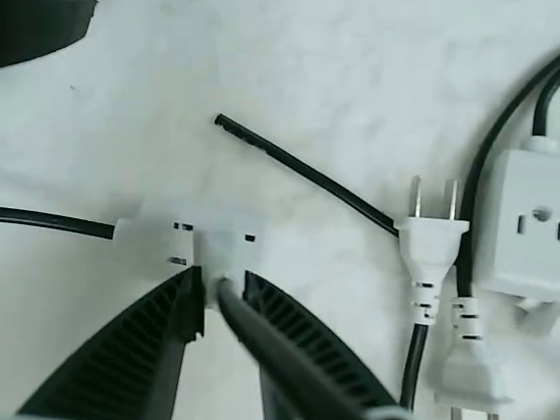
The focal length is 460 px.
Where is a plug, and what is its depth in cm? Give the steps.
Pixel: (471, 384)
Opposite edges: (435, 393), (500, 370)
Apparent size = √((500 - 435)² + (393 - 370)²) = 69 px
Actual size ≈ 2.4 cm
Depth = focal length × actual size / apparent size = 460 × 2.4 / 69 = 16.0 cm
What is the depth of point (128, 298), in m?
0.179
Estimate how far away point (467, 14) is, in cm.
18.9
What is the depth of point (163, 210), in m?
0.175
